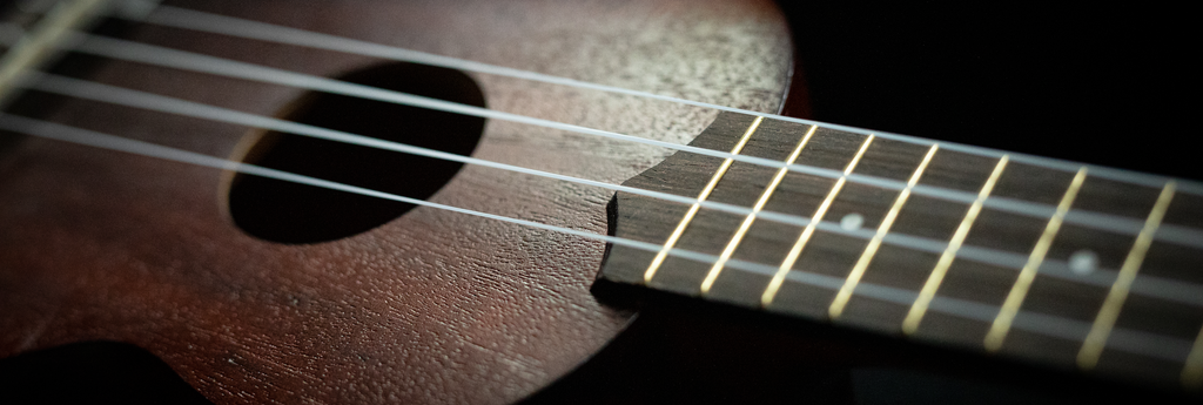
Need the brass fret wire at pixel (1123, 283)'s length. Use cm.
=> 3.8
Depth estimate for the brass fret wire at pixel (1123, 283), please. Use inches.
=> 5.5
